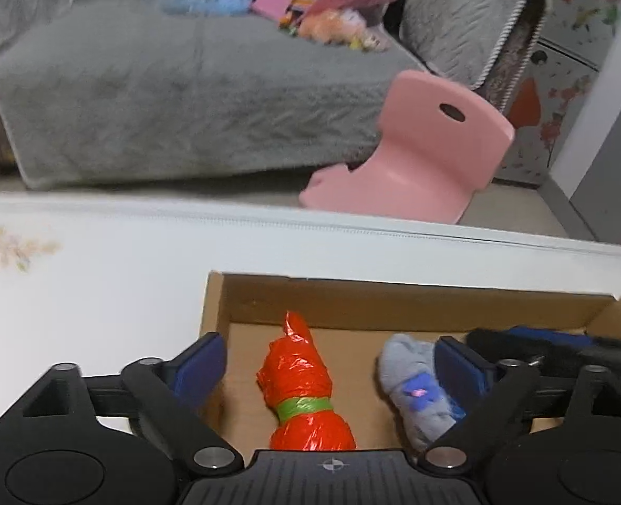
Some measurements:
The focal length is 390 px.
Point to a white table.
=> 44,314
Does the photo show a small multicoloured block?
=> no
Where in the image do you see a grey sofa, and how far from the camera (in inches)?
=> 186,93, 31.9 in
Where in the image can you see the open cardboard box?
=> 402,301
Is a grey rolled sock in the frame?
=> yes
